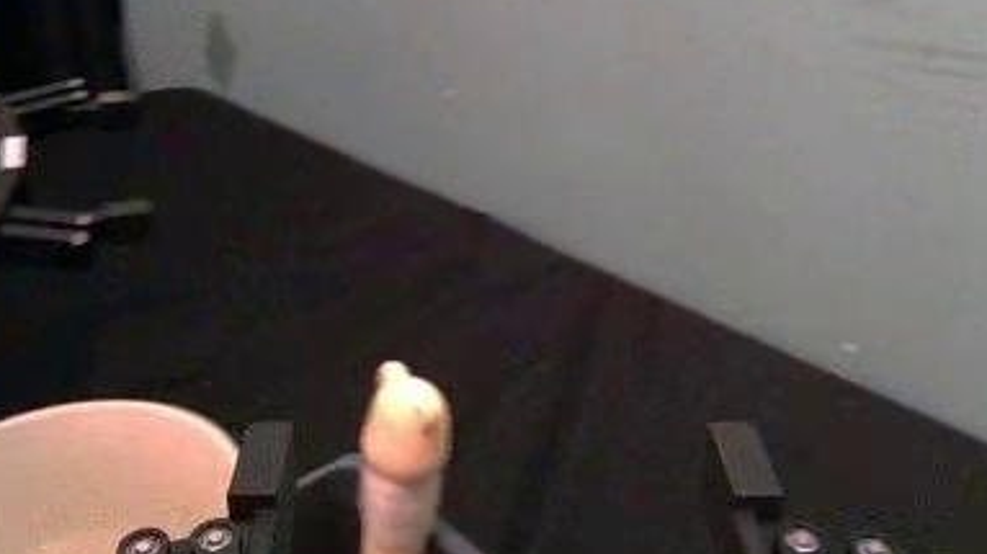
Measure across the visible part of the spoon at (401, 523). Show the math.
Real size ≈ 1.6 cm
Endpoints: (360, 517), (434, 528)
Size in the image = √((434 - 360)² + (528 - 517)²) = 75 px
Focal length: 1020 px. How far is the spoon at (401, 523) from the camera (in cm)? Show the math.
Depth = focal length · real size / size in the image = 1020 · 1.6 / 75 = 21.8 cm
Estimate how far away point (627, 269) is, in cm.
57.5
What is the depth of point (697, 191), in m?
0.521
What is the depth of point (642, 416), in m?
0.456
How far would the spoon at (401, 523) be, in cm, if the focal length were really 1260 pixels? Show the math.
Depth = focal length · real size / size in the image = 1260 · 1.6 / 75 = 26.9 cm
